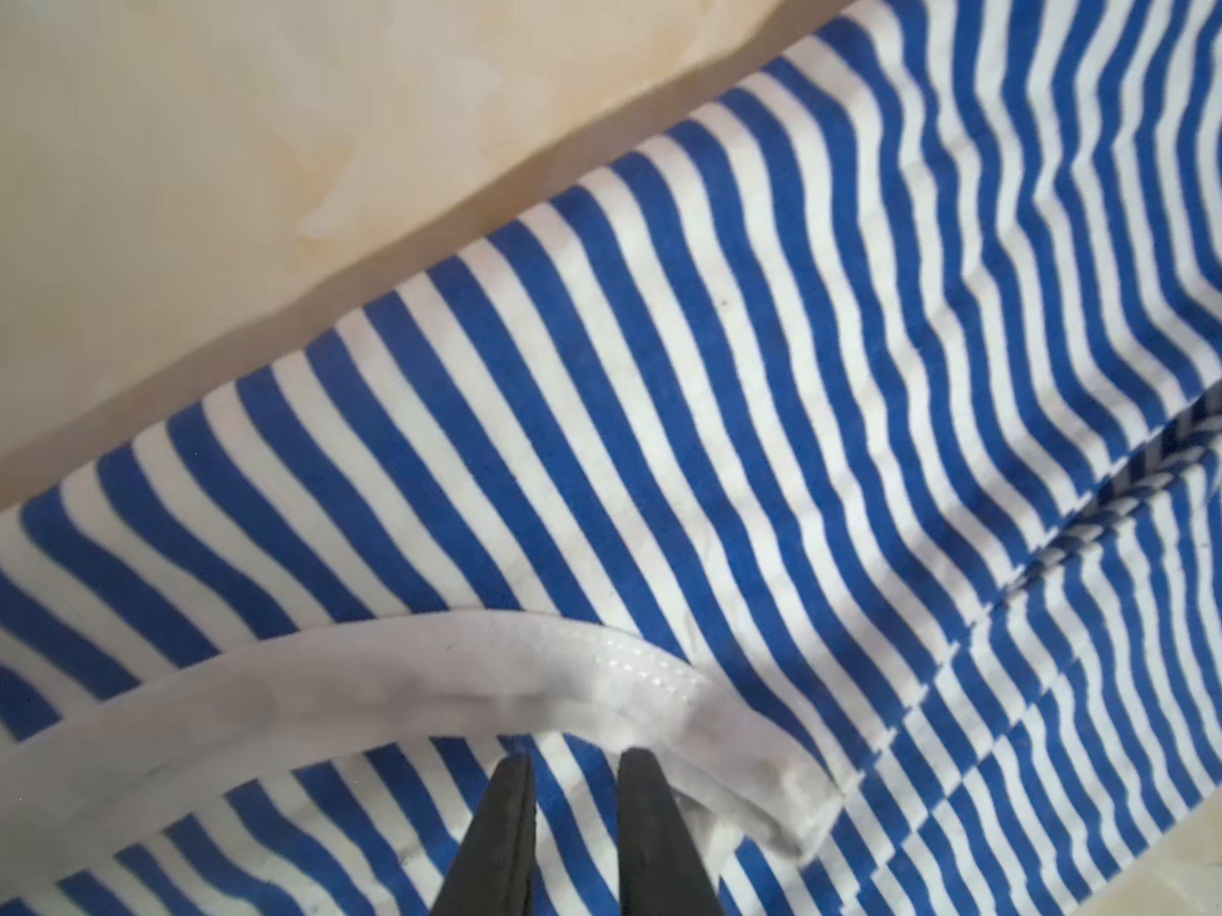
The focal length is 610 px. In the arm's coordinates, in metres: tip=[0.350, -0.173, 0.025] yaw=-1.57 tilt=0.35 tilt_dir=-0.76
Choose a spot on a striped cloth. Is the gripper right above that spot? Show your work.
Striped cloth: at (936, 395)
Spot straight below the gripper: (550, 756)
Offset right in the picture ≈ 0.067 m
Offset up in the picture ≈ 0.055 m
Picture right, in the arm's axes = (cos(yaw), sin(yaw)) = (cos(-1.57), sin(-1.57)) = (0.001, -1.000)
Picture up, in the arm's axes = (-sin(yaw), cos(yaw)) = (1.000, 0.001)
Move = offset right × picture right + offset up × picture up = 0.067 × (0.001, -1.000) + 0.055 × (1.000, 0.001) = (0.055, -0.067) m
Target = tip + move = (0.350, -0.173) + (0.055, -0.067) = (0.405, -0.240) m
Length of the move = √(0.055² + (-0.067)²) = 0.087 m
Lined up (within 0.02 m)? 0.087 ≥ 0.02, so no
